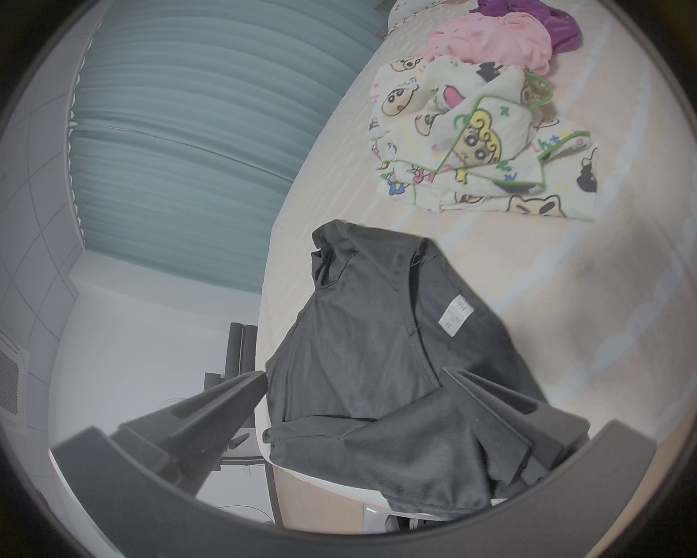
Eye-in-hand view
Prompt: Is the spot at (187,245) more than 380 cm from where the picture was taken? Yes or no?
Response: no

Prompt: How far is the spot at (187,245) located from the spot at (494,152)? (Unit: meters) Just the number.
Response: 2.465

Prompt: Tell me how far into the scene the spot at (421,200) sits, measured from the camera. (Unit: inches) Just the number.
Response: 7.7

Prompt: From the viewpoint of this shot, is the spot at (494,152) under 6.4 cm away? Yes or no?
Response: no

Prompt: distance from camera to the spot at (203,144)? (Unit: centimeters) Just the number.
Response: 102.2

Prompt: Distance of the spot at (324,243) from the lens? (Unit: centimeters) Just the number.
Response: 35.8

